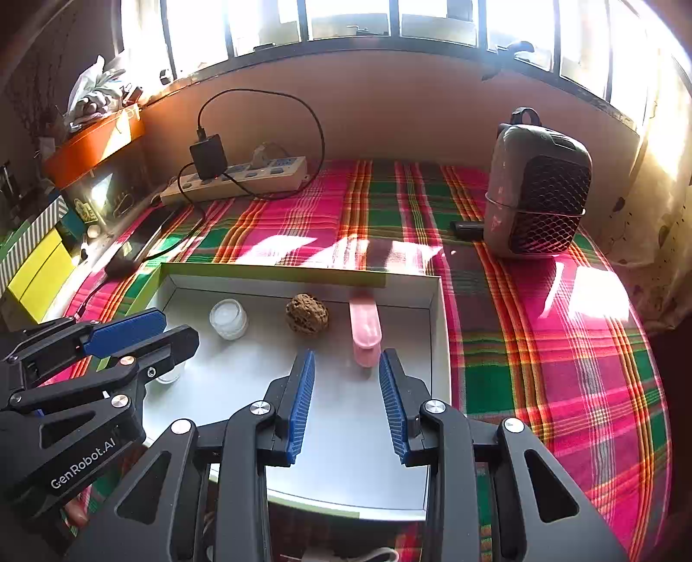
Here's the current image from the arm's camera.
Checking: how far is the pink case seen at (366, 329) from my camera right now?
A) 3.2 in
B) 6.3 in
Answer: B
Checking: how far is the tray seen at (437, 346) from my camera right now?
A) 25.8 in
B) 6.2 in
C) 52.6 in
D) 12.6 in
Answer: B
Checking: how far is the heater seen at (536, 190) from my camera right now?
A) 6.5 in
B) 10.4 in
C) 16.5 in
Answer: A
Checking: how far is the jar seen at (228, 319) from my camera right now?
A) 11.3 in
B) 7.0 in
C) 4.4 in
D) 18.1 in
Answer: B
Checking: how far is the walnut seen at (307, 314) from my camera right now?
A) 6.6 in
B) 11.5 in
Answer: A
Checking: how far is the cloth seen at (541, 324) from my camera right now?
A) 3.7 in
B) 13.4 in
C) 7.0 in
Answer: C
